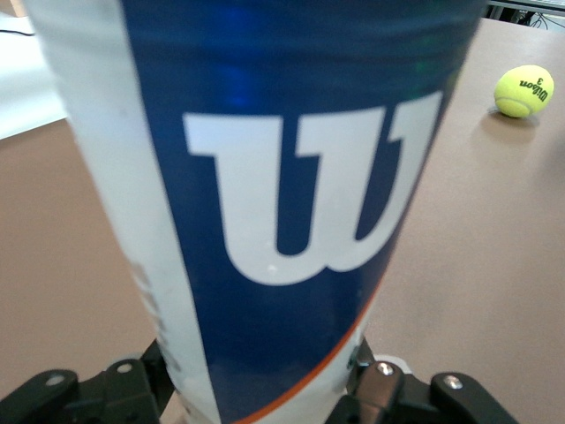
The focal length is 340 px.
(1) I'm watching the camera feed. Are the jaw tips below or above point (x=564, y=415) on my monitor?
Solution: above
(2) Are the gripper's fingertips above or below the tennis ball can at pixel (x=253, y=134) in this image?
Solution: below
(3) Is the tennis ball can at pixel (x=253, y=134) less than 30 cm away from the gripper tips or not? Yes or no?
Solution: yes
